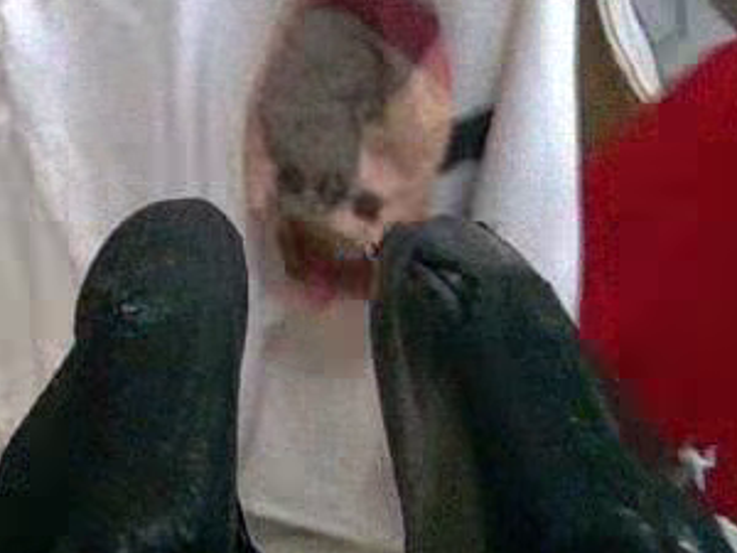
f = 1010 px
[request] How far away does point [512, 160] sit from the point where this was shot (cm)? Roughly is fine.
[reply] 35 centimetres
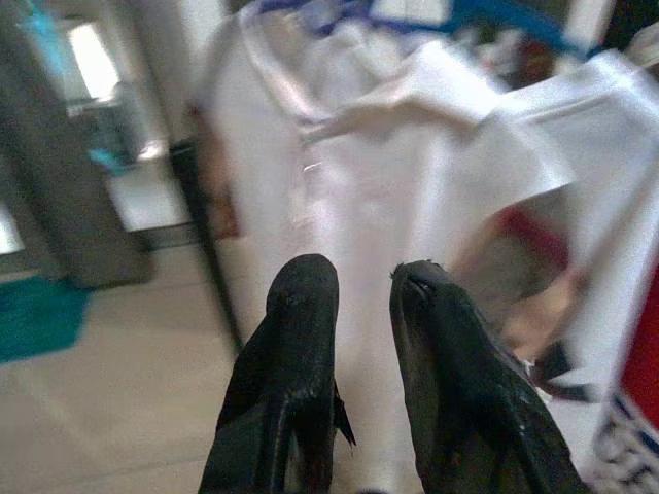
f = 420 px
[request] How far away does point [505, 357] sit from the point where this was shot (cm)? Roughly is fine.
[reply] 7 centimetres
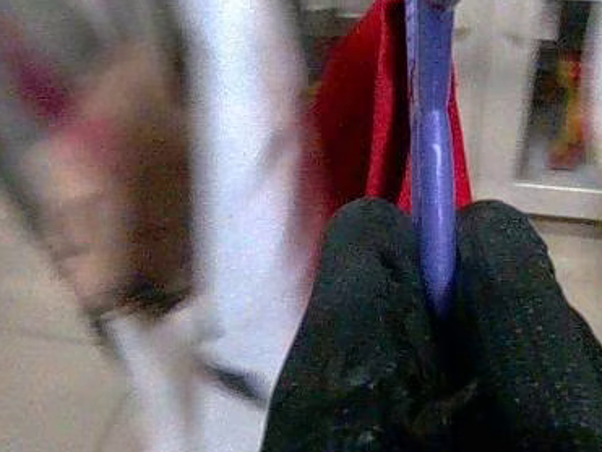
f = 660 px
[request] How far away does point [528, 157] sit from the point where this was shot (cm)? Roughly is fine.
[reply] 86 centimetres
